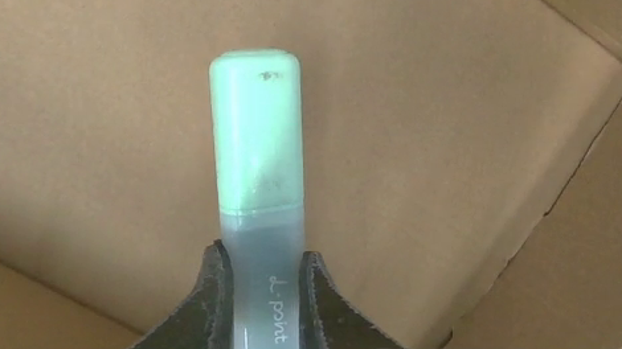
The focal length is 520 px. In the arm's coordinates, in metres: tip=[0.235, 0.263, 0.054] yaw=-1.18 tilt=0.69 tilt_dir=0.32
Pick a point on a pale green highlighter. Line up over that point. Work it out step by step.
Pale green highlighter: at (254, 177)
Going straight down, the gripper lands at: (273, 262)
Offset right in the picture ≈ -0.005 m
Offset up in the picture ≈ 0.027 m
Picture right, in the arm's axes = (cos(yaw), sin(yaw)) = (cos(-1.18), sin(-1.18)) = (0.381, -0.925)
Picture up, in the arm's axes = (-sin(yaw), cos(yaw)) = (0.925, 0.381)
Move = offset right · picture right + offset up · picture up = -0.005 · (0.381, -0.925) + 0.027 · (0.925, 0.381) = (0.023, 0.015) m
Target = tip + move = (0.235, 0.263) + (0.023, 0.015) = (0.258, 0.278) m
Distance to move = √(0.023² + 0.015²) = 0.027 m
Already lined up (within 0.02 m)? 0.027 ≥ 0.02, so no
